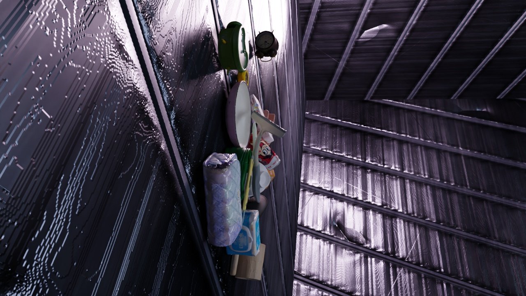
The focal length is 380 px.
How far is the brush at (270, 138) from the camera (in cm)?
139.7
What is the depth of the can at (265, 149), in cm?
117.4
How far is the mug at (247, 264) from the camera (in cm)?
111.9
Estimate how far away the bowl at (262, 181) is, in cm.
114.0
